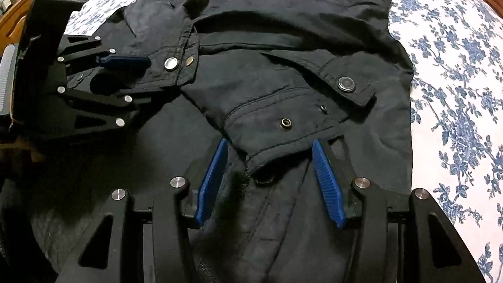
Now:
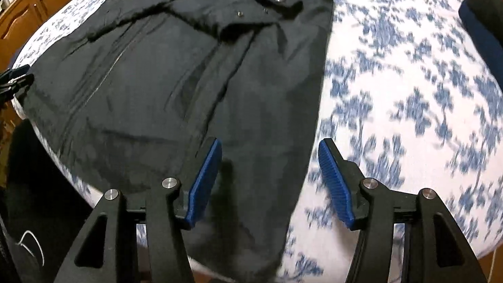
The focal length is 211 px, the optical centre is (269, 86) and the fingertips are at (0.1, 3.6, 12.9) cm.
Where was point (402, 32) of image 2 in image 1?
[480, 136]
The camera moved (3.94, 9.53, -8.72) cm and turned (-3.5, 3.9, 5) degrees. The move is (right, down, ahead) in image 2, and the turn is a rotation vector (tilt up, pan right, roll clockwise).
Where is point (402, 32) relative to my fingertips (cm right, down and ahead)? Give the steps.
In image 1: (480, 136)
Lens distortion: too large to triangulate
Depth by eye ≈ 22.6 cm
Right of the camera ≈ 17.1 cm
Down from the camera ≈ -7.0 cm
Offset = (right, down, depth) - fingertips = (17.1, -7.0, 22.6) - (0.1, 3.6, 12.9) = (17.0, -10.6, 9.7) cm
Would closing now pinch that exact spot? no
